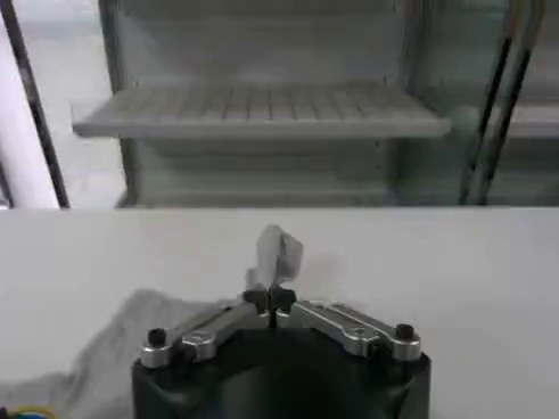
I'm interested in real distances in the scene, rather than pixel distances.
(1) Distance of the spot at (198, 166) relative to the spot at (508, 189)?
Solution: 1.09 metres
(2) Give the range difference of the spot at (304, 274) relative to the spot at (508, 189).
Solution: -1.04 metres
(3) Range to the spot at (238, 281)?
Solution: 0.30 metres
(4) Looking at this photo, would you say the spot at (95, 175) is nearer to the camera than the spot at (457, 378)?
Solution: No
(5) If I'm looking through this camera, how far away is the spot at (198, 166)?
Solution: 1.32 metres
